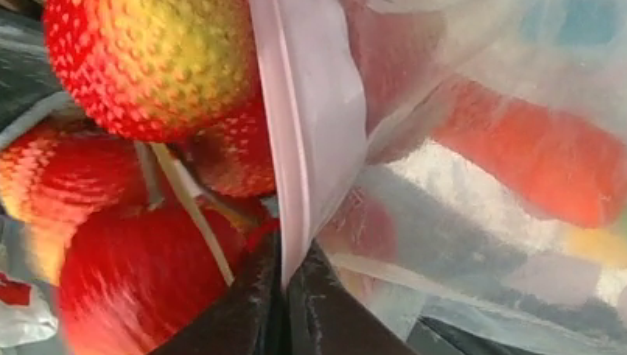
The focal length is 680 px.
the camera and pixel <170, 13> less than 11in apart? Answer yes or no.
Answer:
yes
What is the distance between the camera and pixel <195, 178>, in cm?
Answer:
14.7cm
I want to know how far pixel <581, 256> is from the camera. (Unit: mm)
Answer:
300mm
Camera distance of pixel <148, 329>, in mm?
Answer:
128mm
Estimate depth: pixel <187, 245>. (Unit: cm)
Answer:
13.7cm
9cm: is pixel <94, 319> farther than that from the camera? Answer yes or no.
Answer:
yes
